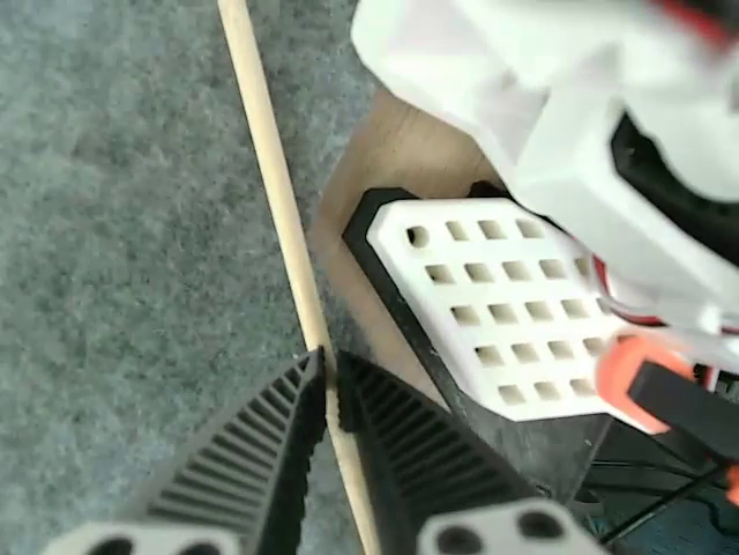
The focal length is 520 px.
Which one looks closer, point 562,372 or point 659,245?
point 659,245

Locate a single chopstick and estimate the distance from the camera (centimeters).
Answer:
(271, 197), 10.1 centimeters

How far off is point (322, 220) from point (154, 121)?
0.04 metres

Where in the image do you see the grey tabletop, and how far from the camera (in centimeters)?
(104, 231), 10.3 centimeters

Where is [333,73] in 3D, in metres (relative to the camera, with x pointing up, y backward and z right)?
(0.038, -0.102, -0.005)

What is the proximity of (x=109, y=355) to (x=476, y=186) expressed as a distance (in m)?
0.09

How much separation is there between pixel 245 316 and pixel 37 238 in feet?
0.14

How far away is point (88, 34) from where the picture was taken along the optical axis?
0.312 ft

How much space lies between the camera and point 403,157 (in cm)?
11.7

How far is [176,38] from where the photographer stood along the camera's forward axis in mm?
96

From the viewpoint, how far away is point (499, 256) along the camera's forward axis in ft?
0.36

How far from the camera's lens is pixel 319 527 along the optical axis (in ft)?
0.41

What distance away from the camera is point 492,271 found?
10.9 centimetres

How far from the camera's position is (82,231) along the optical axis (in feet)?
0.34

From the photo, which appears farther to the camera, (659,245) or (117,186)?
(117,186)

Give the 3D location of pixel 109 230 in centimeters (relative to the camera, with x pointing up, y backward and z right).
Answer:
(0.8, -10.3, -4.8)

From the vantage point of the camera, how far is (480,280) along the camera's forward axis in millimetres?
109

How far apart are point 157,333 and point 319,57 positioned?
0.211 feet
